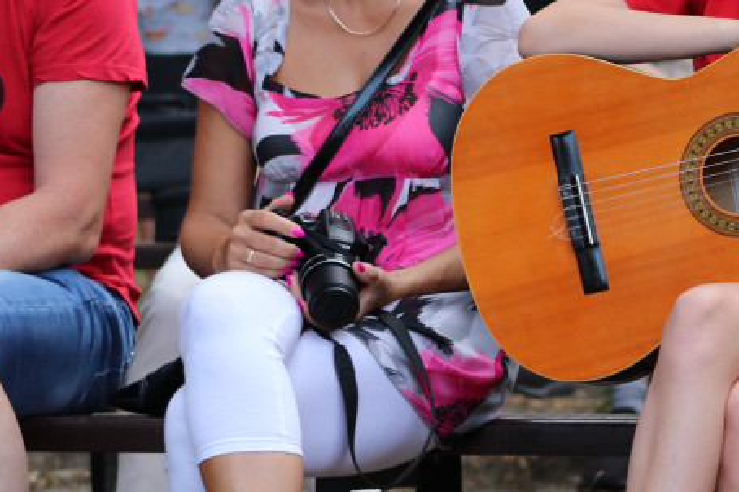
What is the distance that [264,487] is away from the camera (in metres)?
5.71

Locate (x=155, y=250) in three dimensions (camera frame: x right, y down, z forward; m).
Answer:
(-0.51, 0.01, 9.19)

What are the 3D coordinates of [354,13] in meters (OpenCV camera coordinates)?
(-0.03, -0.42, 6.94)

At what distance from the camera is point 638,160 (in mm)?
6229

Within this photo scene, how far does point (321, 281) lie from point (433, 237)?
0.60 metres

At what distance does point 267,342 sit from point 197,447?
0.20m

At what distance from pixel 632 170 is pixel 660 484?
34.0 inches

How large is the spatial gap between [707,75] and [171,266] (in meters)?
2.25

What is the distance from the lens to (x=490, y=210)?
6.38 metres

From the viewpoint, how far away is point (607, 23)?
6.52 metres

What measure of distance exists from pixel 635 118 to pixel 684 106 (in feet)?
0.38

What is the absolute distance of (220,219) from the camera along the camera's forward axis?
6859 millimetres

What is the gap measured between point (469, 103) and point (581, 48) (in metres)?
0.22

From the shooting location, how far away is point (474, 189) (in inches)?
253

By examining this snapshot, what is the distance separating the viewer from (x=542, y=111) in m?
6.42

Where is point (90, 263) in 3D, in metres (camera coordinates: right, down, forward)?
(-0.52, 0.03, 7.18)

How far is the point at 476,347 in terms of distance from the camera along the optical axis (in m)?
6.36

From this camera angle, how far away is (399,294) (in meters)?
6.43
